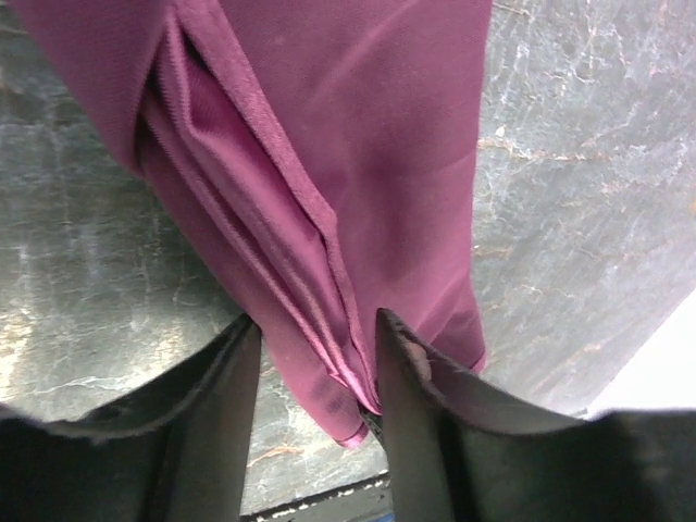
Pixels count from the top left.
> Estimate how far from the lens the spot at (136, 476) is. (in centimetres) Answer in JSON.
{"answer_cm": 4.8}
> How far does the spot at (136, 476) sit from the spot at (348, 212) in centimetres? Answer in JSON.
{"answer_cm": 10.1}
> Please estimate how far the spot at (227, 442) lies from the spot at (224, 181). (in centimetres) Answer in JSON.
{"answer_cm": 5.3}
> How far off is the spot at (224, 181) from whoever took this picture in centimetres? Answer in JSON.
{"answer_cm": 10.0}
